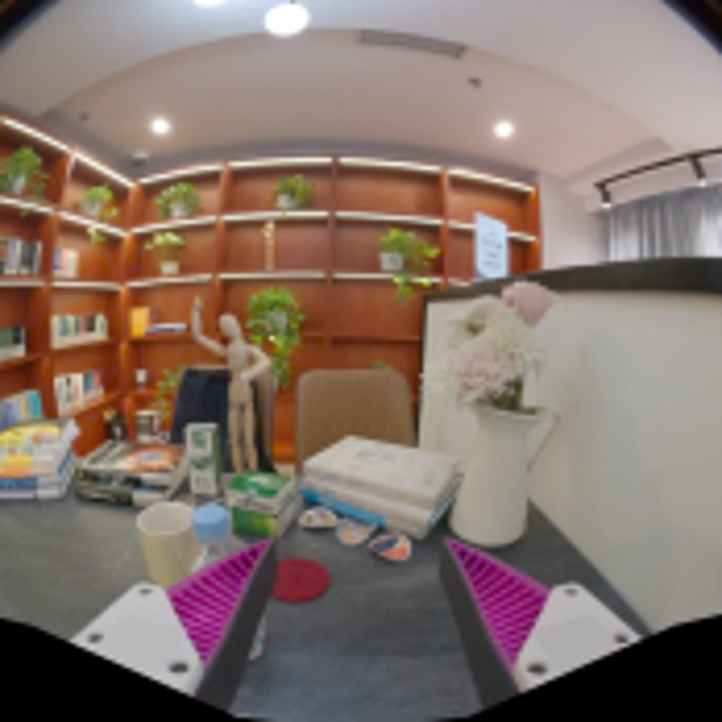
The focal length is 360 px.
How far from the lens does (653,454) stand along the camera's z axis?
31.9 cm

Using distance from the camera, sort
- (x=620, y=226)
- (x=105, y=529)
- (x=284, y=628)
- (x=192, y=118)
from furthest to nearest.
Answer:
(x=620, y=226)
(x=192, y=118)
(x=105, y=529)
(x=284, y=628)

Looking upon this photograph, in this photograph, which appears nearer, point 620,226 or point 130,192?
point 620,226

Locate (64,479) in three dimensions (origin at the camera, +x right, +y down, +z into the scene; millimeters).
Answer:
(-620, 224, 529)

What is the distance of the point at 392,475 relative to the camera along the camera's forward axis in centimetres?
56.4

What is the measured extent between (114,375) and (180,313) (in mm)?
804

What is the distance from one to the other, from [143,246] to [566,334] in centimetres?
292.6

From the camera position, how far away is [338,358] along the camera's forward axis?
8.699ft

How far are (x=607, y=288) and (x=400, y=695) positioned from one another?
56.0cm

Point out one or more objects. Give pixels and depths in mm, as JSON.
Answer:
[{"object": "cup", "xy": [168, 545], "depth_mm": 338}, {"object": "table", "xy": [346, 624], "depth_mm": 330}]

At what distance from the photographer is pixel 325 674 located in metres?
0.25

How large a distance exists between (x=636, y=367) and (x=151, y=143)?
9.581 feet

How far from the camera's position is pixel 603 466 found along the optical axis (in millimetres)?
421

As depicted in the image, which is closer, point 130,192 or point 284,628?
point 284,628

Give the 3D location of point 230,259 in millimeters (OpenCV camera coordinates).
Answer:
(-957, -772, 2498)

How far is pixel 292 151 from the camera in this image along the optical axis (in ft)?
7.43

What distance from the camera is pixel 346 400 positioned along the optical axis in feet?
4.10

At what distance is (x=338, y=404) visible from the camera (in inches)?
48.90
